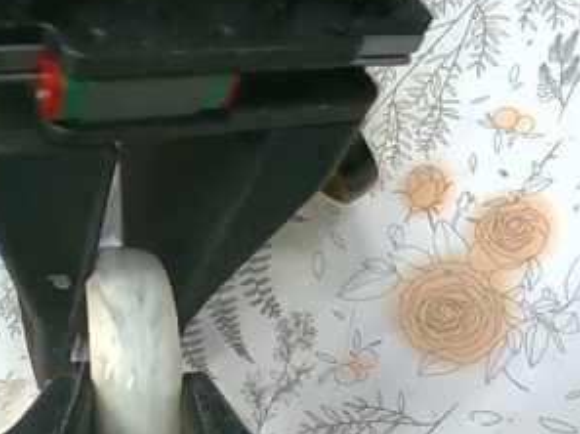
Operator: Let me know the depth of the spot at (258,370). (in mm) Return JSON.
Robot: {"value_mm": 323}
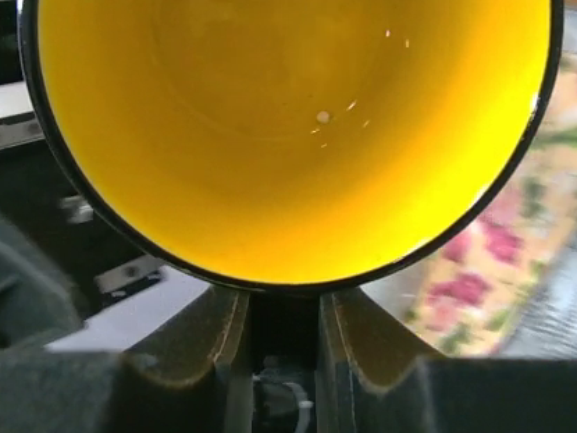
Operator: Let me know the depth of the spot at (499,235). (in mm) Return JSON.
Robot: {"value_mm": 451}
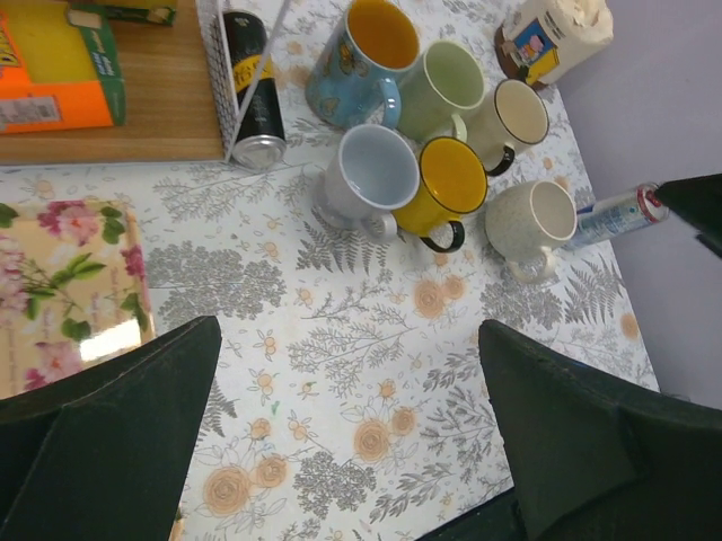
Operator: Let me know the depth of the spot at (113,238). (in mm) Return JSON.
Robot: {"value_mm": 387}
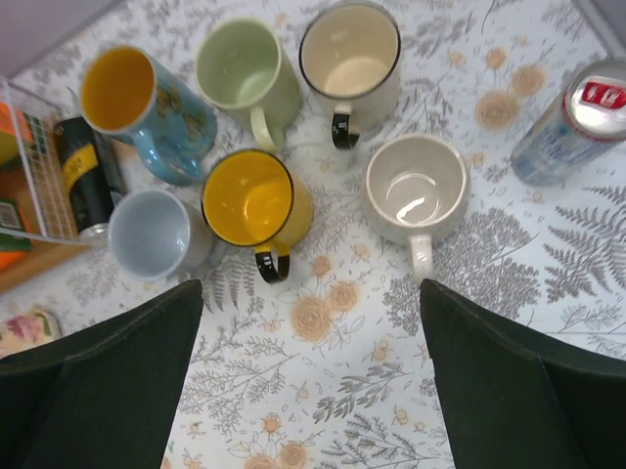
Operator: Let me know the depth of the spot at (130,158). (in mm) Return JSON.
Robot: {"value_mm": 472}
